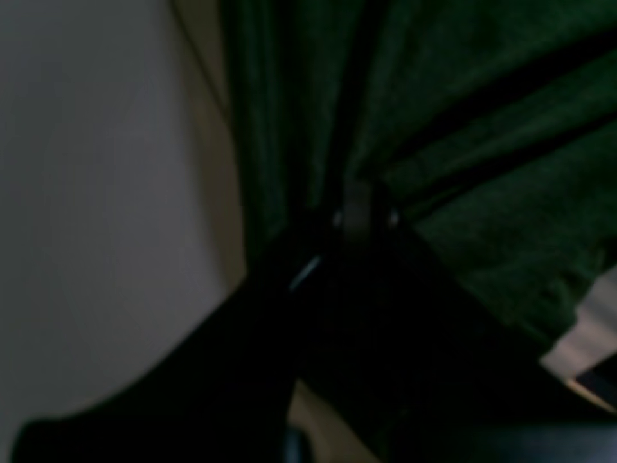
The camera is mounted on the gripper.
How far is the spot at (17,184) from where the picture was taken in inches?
Roughly 4.5in.
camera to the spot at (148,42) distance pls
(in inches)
Roughly 4.3in.
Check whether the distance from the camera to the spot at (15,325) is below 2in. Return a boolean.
False
